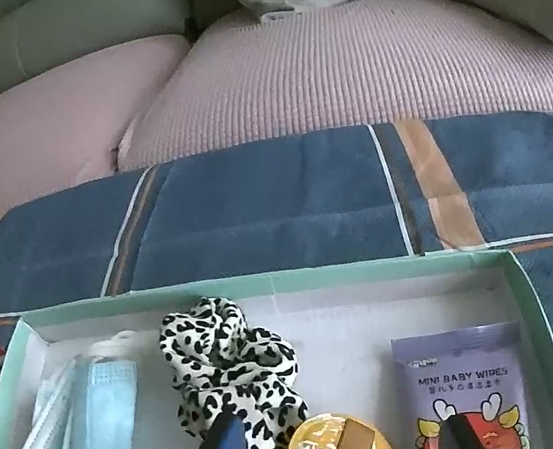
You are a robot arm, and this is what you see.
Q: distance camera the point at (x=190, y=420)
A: 15.1 centimeters
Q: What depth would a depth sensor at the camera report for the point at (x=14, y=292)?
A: 29.3 centimeters
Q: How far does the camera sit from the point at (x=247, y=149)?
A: 35.3 centimeters
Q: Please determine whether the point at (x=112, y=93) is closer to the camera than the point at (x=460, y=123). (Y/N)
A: N
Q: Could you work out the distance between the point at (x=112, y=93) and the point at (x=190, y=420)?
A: 57.5 centimeters
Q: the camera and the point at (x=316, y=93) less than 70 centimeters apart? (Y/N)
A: Y
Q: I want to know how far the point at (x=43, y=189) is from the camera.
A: 44.6 centimeters
